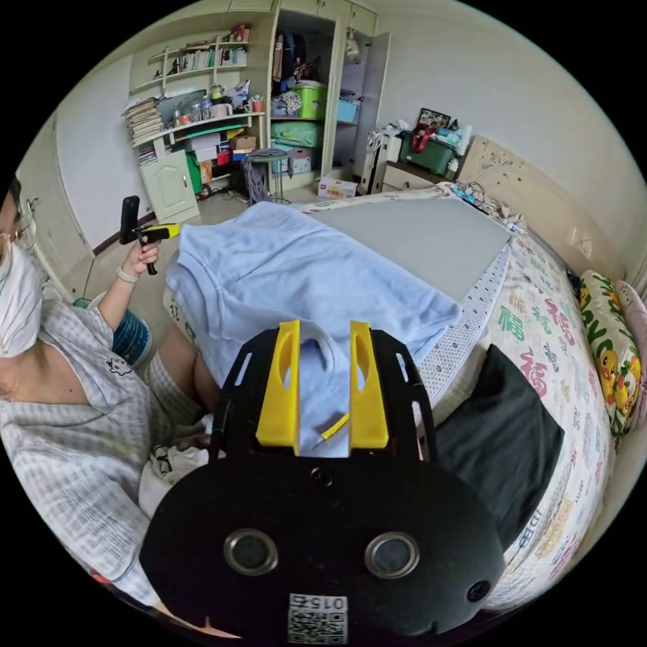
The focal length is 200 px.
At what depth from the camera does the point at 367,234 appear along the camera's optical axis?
542mm

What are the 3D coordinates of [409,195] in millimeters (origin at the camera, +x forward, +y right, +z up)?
(977, 520, 778)

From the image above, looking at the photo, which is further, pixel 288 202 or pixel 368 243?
pixel 288 202

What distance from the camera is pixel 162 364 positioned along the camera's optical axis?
577 millimetres

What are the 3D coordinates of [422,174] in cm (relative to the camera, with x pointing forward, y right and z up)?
(156.4, 104.6, 158.8)

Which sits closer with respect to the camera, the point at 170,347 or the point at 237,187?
the point at 170,347

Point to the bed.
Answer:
(547, 350)

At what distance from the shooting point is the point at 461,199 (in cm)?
127.3

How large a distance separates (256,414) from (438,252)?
67.8cm

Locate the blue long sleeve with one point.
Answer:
(306, 266)

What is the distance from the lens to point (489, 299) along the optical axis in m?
0.460

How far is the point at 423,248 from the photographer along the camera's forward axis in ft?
1.778

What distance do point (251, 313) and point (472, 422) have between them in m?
0.428

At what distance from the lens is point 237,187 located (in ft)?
6.950

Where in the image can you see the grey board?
[422, 235]

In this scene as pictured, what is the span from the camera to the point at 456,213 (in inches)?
35.70

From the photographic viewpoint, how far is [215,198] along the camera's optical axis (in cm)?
212.5

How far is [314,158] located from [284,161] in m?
0.728

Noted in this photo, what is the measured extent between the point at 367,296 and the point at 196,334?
1.172 feet

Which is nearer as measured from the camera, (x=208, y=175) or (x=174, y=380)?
(x=174, y=380)
